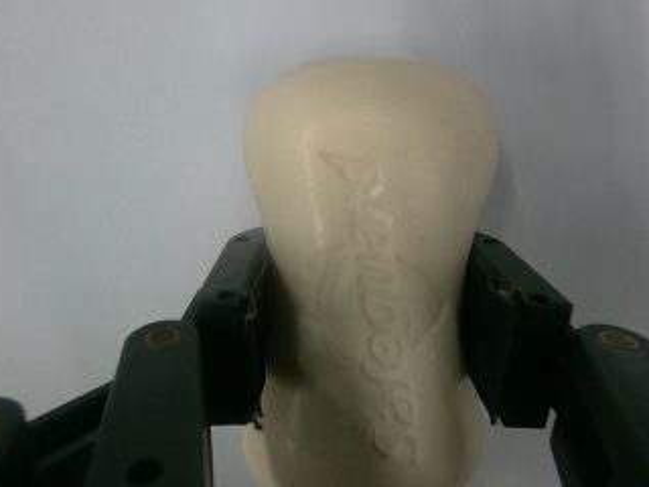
<question>Distance of the point at (465,341) from the lens in m?</question>
<answer>0.085 metres</answer>
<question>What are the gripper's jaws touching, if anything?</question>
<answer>The jaws are closed on the sides of a bar of soap.</answer>
<question>Is the point at (236,463) more remote from the camera than the point at (355,293)?</question>
<answer>yes</answer>
<question>Of the two, the point at (173,457) and the cream soap bar near (374,274), which one is farther back?</question>
<answer>the cream soap bar near (374,274)</answer>
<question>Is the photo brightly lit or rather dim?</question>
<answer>The photo is rather dim, with soft, greyish light.</answer>
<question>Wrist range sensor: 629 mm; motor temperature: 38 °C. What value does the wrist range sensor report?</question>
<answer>The wrist range sensor reports 629 mm.</answer>
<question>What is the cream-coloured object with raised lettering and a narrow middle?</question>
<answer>It looks like a bar of soap.</answer>
<question>How far does the point at (171,293) lie from the point of view of this shot in m?</question>
<answer>0.135 metres</answer>
